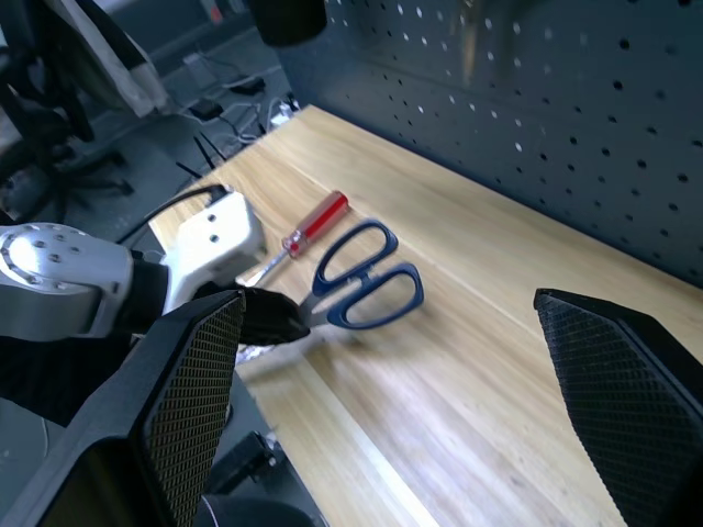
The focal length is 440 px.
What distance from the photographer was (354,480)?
0.289m

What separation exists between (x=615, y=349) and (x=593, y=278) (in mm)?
288

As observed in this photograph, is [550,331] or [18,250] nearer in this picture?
[550,331]

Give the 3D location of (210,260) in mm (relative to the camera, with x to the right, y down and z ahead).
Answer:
(-78, -1, 250)

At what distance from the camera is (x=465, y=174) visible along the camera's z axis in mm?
436

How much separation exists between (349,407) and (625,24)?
29.2cm

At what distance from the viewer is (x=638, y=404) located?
0.225 ft

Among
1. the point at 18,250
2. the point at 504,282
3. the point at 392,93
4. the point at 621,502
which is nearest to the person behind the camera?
the point at 621,502

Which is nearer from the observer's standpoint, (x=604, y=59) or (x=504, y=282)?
(x=604, y=59)

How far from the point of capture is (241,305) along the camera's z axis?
10.3 cm

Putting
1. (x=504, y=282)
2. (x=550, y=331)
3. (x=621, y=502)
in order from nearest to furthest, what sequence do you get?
1. (x=621, y=502)
2. (x=550, y=331)
3. (x=504, y=282)

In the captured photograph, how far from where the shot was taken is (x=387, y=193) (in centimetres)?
46.0

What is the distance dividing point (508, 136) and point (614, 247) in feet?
0.397

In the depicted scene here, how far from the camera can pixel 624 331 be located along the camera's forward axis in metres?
0.073

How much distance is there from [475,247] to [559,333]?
0.961ft

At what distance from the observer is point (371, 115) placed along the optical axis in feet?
1.697

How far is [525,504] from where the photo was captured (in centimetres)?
25.3

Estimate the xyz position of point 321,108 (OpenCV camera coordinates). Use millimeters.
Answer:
(-36, -226, 631)

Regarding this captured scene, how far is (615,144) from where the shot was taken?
0.279 metres

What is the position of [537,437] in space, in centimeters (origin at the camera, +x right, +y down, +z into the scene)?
(12.2, 11.1, 27.3)

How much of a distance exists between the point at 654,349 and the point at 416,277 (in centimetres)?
27.2

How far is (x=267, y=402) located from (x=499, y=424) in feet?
0.571

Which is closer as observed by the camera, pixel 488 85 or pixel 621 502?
pixel 621 502
